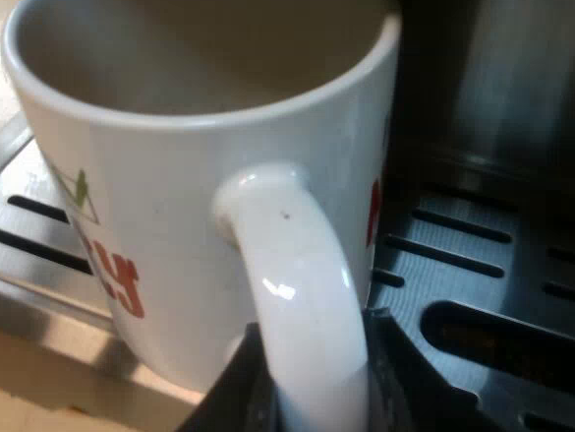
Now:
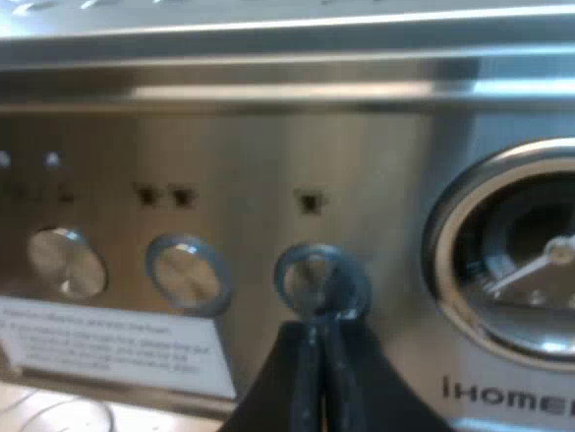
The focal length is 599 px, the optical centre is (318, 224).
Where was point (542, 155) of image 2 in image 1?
out of view
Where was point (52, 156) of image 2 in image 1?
out of view
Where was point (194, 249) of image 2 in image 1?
out of view
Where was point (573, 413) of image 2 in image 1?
out of view
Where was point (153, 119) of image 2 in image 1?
out of view
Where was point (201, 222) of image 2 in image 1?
out of view
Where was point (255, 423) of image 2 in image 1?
on the gripper
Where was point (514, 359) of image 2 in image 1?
out of view
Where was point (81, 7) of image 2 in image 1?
out of view
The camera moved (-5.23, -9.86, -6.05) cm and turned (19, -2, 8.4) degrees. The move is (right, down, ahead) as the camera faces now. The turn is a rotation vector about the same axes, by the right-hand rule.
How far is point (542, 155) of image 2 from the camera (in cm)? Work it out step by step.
Match in image 1: out of view, so can't triangulate
Depth by eye ~ 9.3 cm
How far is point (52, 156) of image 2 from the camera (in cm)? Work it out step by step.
Match in image 1: out of view, so can't triangulate
Depth by eye ~ 12.3 cm
